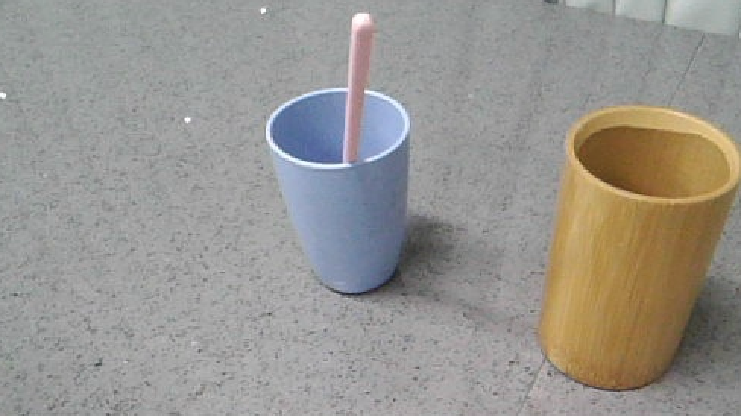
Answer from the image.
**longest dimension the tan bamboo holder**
14.9 cm

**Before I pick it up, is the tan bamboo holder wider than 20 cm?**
no

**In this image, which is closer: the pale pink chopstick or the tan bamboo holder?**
the pale pink chopstick

